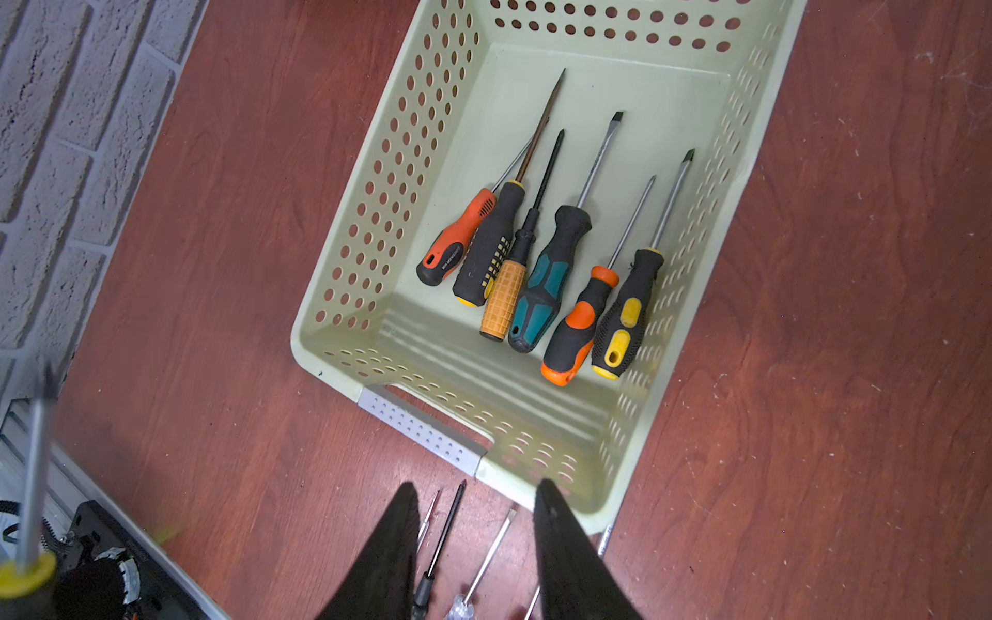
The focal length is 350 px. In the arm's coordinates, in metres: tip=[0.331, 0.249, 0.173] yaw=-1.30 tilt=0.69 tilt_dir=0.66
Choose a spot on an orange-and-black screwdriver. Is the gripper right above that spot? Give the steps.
Orange-and-black screwdriver: at (570, 345)
Where the gripper would land: (553, 423)
Error right in the image ≈ 0.015 m
Error up in the image ≈ 0.049 m
Image right, in the arm's axes = (cos(yaw), sin(yaw)) = (cos(-1.30), sin(-1.30)) = (0.267, -0.964)
Image up, in the arm's axes = (-sin(yaw), cos(yaw)) = (0.964, 0.267)
Move = error right × image right + error up × image up = 0.015 × (0.267, -0.964) + 0.049 × (0.964, 0.267) = (0.051, -0.001) m
Target = tip + move = (0.331, 0.249) + (0.051, -0.001) = (0.382, 0.248) m
Distance to move = √(0.051² + (-0.001)²) = 0.051 m
Lined up (within 0.02 m)? 0.051 ≥ 0.02, so no
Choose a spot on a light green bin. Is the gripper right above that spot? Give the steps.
Light green bin: at (683, 63)
Where the gripper would land: (553, 423)
Error right in the image ≈ 0.100 m
Error up in the image ≈ 0.236 m
Image right, in the arm's axes = (cos(yaw), sin(yaw)) = (cos(-1.30), sin(-1.30)) = (0.267, -0.964)
Image up, in the arm's axes = (-sin(yaw), cos(yaw)) = (0.964, 0.267)
Move = error right × image right + error up × image up = 0.100 × (0.267, -0.964) + 0.236 × (0.964, 0.267) = (0.254, -0.033) m
Target = tip + move = (0.331, 0.249) + (0.254, -0.033) = (0.585, 0.216) m
Distance to move = √(0.254² + (-0.033)²) = 0.256 m
Lined up (within 0.02 m)? 0.256 ≥ 0.02, so no
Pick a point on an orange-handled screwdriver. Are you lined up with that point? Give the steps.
Orange-handled screwdriver: at (446, 252)
Where the gripper would land: (553, 423)
Error right in the image ≈ -0.075 m
Error up in the image ≈ 0.116 m
Image right, in the arm's axes = (cos(yaw), sin(yaw)) = (cos(-1.30), sin(-1.30)) = (0.267, -0.964)
Image up, in the arm's axes = (-sin(yaw), cos(yaw)) = (0.964, 0.267)
Move = error right × image right + error up × image up = -0.075 × (0.267, -0.964) + 0.116 × (0.964, 0.267) = (0.092, 0.103) m
Target = tip + move = (0.331, 0.249) + (0.092, 0.103) = (0.423, 0.352) m
Distance to move = √(0.092² + 0.103²) = 0.138 m
Lined up (within 0.02 m)? 0.138 ≥ 0.02, so no
